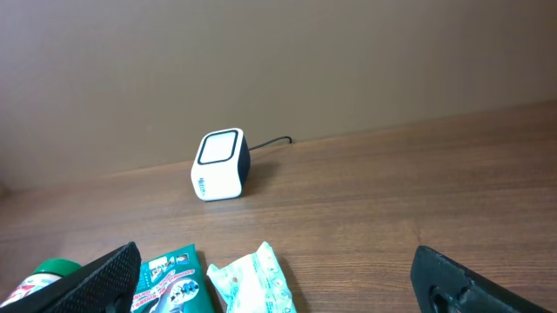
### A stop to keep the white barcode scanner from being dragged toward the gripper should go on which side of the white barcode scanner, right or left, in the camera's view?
right

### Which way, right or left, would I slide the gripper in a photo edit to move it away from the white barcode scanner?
right

